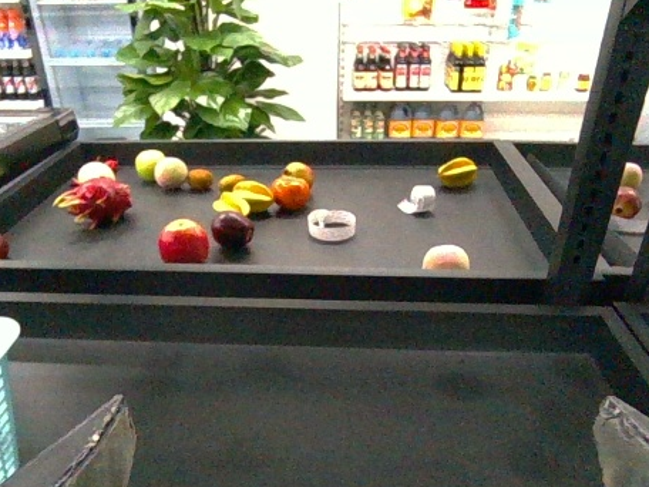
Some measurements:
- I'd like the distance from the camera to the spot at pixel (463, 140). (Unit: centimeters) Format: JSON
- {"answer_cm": 157.2}
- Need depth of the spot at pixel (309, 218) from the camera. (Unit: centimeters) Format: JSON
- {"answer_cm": 123.0}
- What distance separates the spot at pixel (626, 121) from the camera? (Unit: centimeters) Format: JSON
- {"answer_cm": 71.9}
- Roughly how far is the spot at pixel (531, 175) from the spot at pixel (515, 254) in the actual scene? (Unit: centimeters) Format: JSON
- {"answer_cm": 29.8}
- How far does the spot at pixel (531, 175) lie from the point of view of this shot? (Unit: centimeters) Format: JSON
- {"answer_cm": 131.9}
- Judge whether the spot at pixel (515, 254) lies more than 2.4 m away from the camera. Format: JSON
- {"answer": false}
